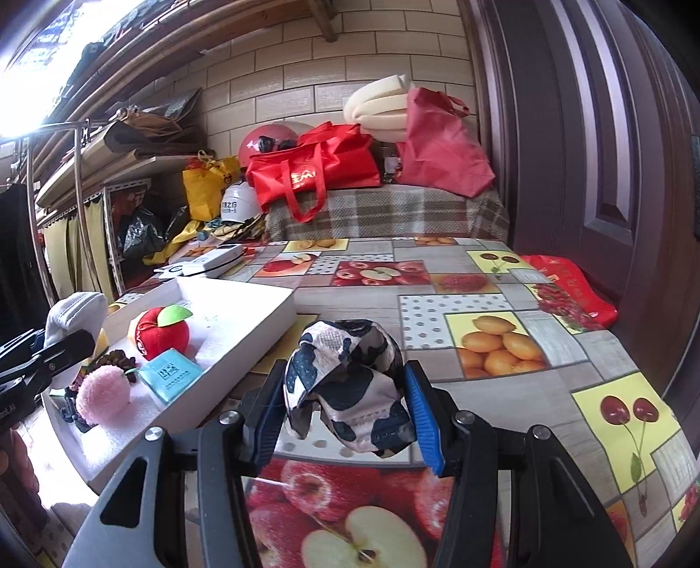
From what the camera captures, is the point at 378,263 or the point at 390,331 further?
the point at 378,263

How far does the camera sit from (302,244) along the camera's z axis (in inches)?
26.55

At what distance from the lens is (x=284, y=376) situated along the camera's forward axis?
0.101 metres

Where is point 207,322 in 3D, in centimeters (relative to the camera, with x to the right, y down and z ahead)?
(-19.2, 3.6, 33.6)

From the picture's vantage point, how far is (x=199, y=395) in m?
0.183

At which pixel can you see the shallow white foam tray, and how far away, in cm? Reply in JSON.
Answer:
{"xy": [246, 301], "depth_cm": 34.7}

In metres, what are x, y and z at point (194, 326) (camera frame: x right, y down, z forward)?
(-0.210, 0.041, 0.329)

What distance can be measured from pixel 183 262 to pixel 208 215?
0.437 meters

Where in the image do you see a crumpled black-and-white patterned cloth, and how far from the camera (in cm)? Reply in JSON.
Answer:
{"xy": [350, 384], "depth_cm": 9.3}

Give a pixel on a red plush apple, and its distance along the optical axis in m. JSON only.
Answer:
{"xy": [162, 333], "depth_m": 0.236}

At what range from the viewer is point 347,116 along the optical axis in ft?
2.451

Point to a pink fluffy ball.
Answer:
[102,393]

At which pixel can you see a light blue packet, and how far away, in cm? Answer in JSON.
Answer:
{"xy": [169, 375], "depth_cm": 19.6}

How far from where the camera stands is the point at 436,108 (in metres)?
0.610

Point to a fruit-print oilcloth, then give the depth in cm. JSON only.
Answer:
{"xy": [502, 340], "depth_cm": 26.3}

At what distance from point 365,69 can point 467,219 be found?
78.8cm

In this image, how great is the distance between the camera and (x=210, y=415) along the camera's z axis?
19.7 cm

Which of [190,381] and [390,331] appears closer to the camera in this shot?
[190,381]

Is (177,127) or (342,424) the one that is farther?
(177,127)

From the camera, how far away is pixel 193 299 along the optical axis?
0.397m

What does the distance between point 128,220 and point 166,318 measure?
42.11 inches

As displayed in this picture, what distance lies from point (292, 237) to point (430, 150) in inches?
19.60

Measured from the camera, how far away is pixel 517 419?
0.168m
